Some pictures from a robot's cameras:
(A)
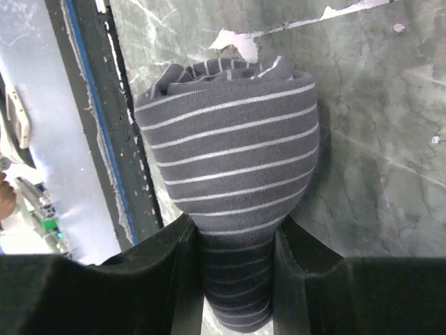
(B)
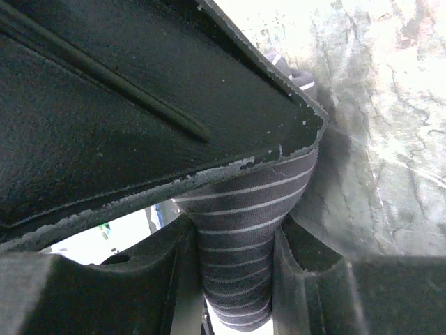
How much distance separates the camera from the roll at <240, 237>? 9.3 cm.
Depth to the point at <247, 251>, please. 8.2 cm.
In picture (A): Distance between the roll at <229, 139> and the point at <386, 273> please 6.2 cm.
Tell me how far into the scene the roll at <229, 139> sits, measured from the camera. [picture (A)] 8.8 cm.
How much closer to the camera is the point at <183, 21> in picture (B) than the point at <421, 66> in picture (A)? 2.1 cm.
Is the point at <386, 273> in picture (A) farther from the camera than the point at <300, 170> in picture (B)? No.
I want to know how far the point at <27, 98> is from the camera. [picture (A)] 51.8 cm.
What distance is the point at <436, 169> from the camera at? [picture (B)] 8.0 cm.
